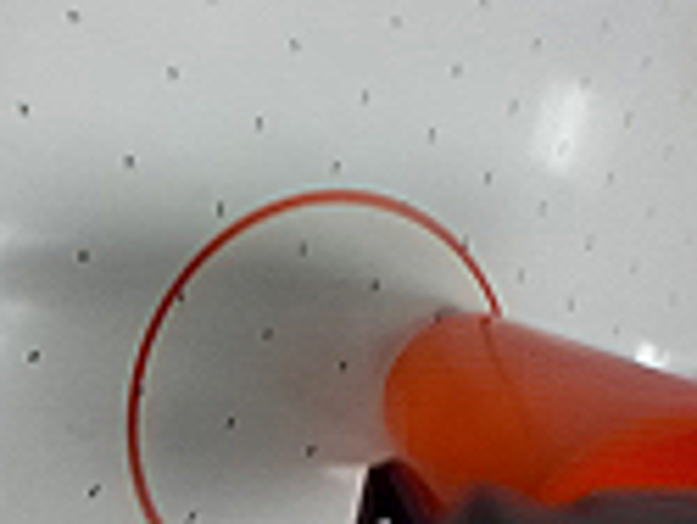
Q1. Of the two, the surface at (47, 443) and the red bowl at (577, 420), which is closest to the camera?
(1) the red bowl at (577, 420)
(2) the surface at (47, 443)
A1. 1

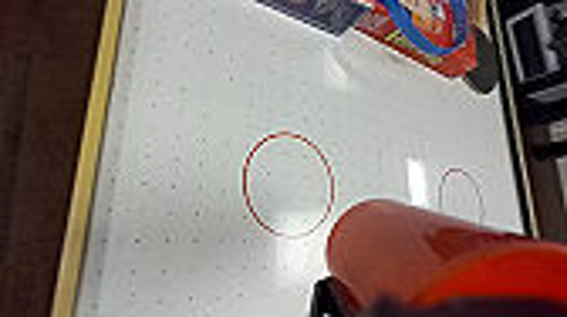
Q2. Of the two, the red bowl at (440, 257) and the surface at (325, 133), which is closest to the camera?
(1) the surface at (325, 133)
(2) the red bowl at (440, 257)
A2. 2

